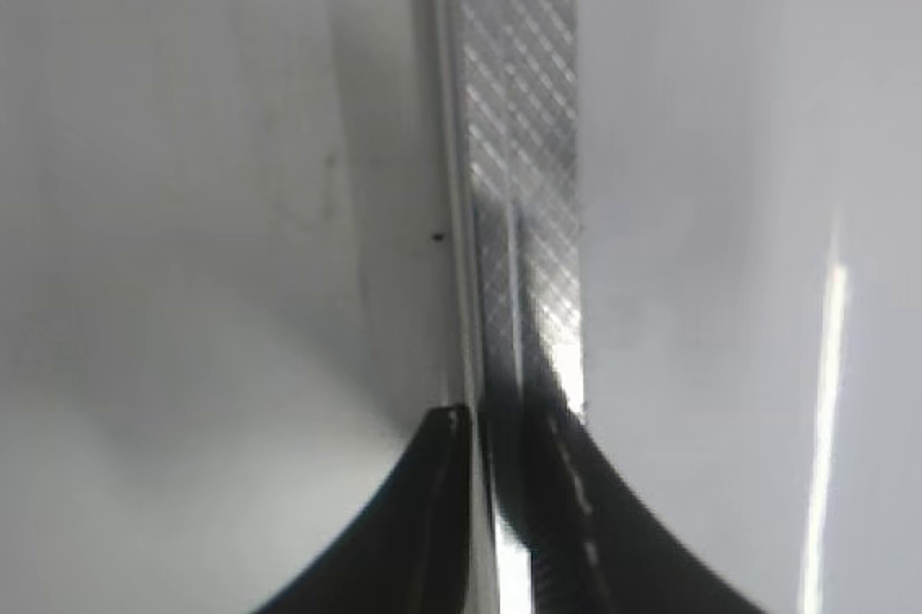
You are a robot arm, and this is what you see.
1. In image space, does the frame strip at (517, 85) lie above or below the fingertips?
The frame strip at (517, 85) appears above the fingertips in the photo.
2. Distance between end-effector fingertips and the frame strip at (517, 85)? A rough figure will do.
That's about 0.06 metres.
